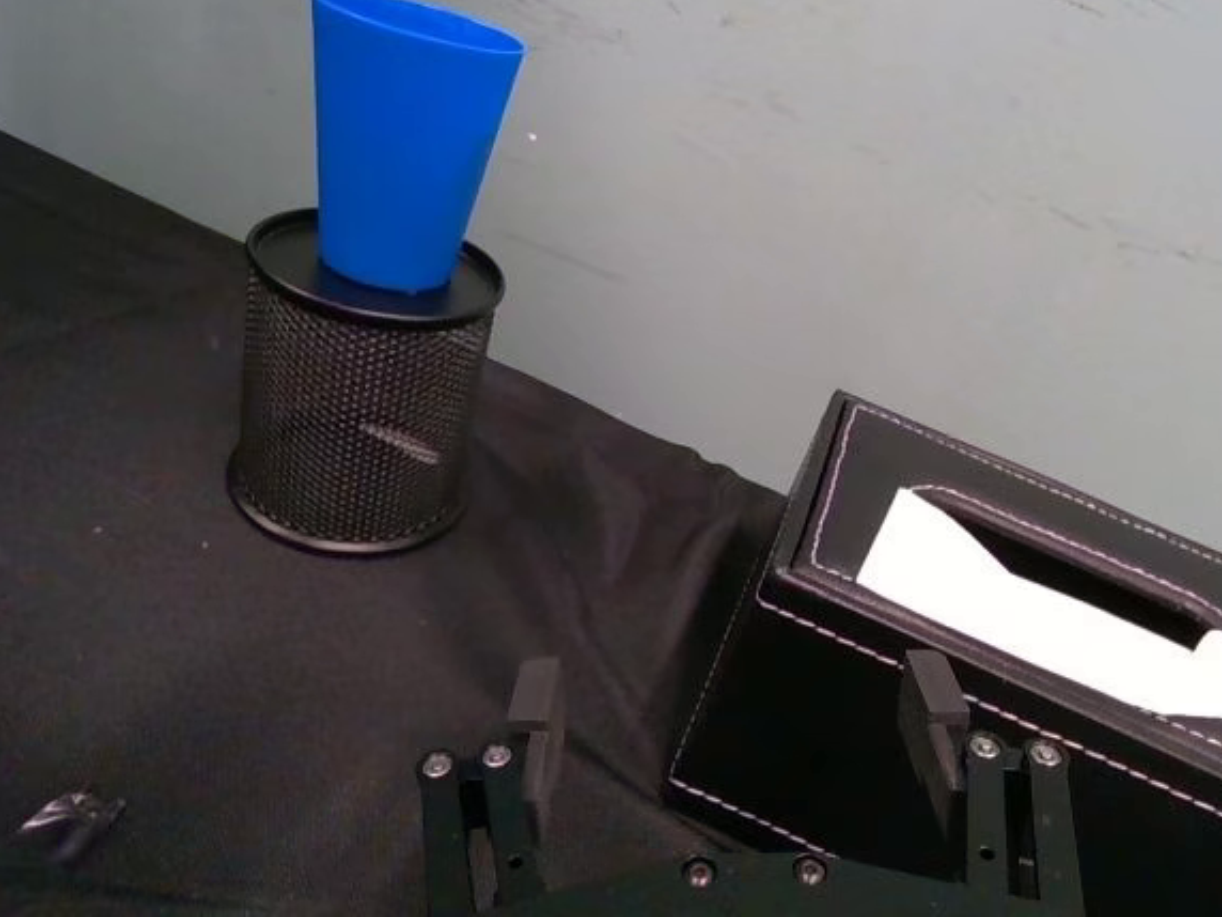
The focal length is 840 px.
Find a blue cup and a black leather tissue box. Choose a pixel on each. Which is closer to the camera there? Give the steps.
Blue cup: at (406, 135), depth ≈ 24.2 cm
Black leather tissue box: at (1015, 685), depth ≈ 20.0 cm
Compare the depths: 20.0 < 24.2
Closer to the camera: black leather tissue box
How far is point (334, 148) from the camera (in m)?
0.250
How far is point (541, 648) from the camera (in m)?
0.287
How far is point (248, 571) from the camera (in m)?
0.278
